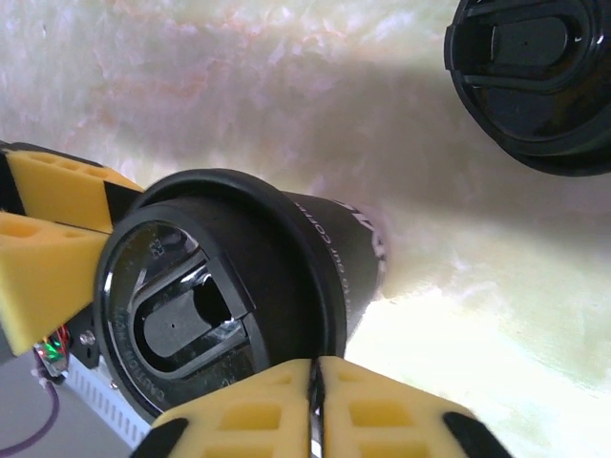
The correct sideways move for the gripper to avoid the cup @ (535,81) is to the left.
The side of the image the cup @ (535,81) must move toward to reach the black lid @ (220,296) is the left.
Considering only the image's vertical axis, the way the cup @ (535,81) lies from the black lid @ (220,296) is up.
